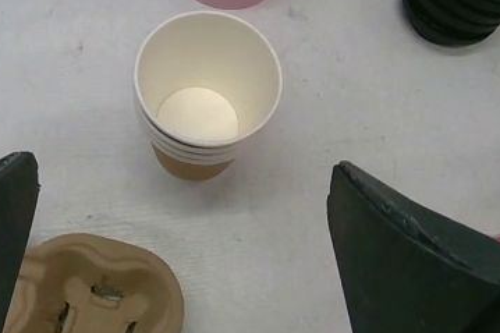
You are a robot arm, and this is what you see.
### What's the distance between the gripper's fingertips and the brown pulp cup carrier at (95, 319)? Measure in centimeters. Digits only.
25

